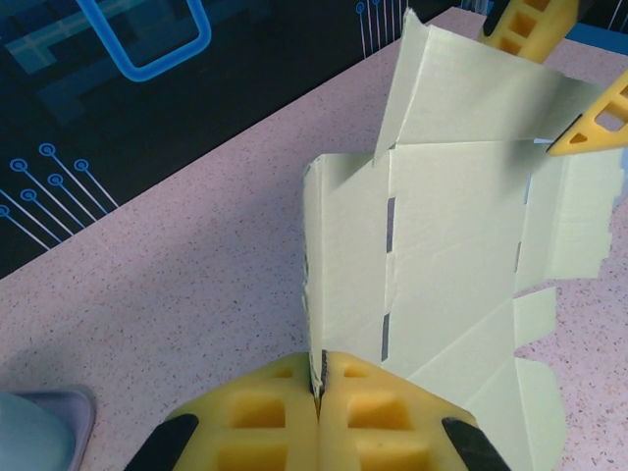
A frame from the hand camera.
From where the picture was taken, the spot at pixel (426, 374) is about 177mm away.
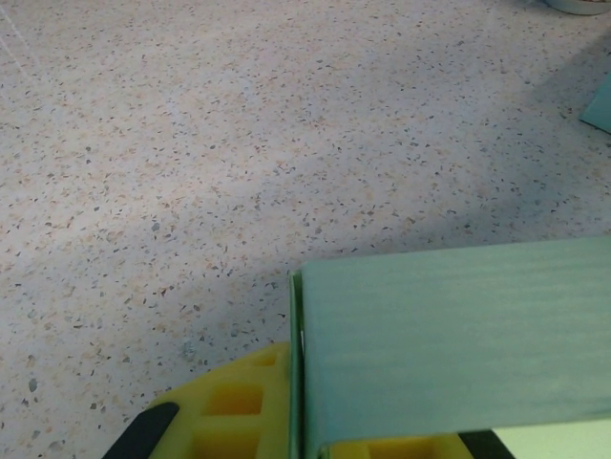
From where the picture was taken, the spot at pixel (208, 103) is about 252mm away.
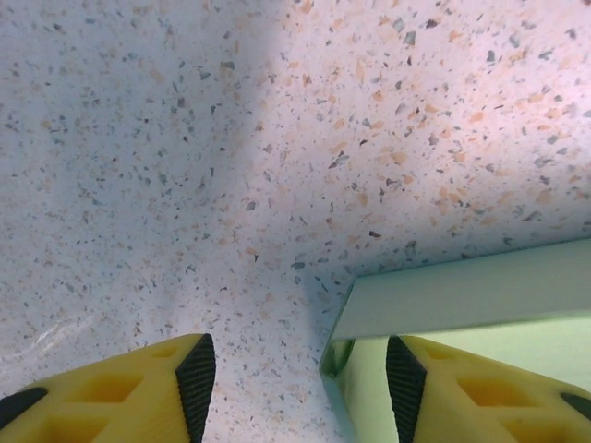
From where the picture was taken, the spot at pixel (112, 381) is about 69mm away.
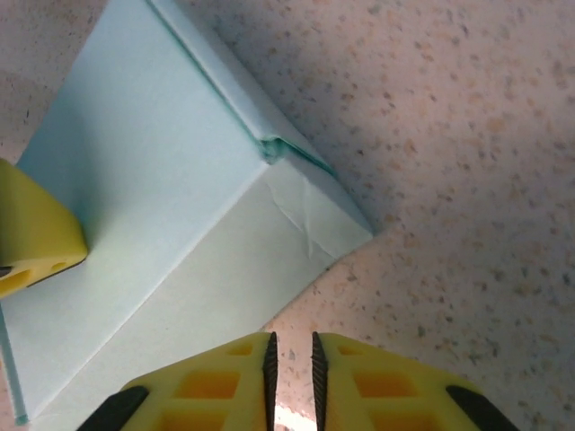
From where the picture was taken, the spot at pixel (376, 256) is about 113mm away.
